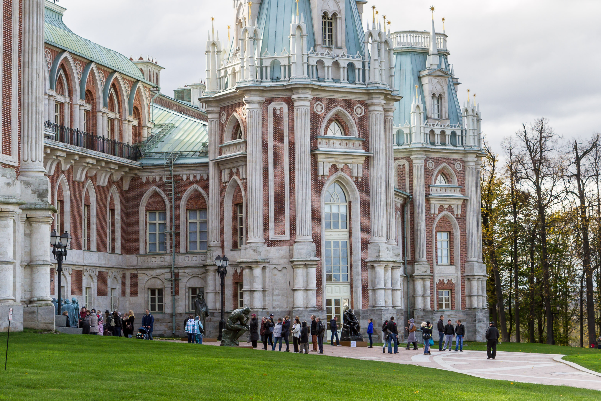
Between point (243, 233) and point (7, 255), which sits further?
point (243, 233)

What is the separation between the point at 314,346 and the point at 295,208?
11722mm

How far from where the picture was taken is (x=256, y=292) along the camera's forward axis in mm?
46936

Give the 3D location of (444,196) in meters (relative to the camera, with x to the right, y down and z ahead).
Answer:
(8.47, -0.22, 61.03)

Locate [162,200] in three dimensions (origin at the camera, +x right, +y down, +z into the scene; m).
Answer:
(-6.96, -0.01, 53.04)

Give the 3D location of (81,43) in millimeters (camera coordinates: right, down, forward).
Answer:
(-10727, -7701, 51354)

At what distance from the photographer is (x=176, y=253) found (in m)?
52.4

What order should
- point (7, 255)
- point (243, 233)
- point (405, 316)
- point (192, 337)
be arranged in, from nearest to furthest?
point (7, 255) → point (192, 337) → point (243, 233) → point (405, 316)

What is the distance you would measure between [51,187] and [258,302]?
10517 millimetres

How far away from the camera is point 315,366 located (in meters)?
23.5

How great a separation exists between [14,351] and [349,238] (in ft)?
96.8

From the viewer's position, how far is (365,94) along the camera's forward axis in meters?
49.2

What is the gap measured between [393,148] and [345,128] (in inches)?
143

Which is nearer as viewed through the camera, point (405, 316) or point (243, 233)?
point (243, 233)

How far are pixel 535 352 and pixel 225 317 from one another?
1372 cm

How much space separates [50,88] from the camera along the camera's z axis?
47.4m

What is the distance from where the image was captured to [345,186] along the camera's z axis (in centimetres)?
4891

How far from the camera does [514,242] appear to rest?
63.6 m

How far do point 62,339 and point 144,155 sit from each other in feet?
99.7

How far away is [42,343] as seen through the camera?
23.5 metres

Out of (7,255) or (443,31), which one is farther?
(443,31)

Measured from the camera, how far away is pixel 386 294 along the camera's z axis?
49298 mm

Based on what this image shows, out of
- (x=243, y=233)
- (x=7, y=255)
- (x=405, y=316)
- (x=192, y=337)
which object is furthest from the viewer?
(x=405, y=316)
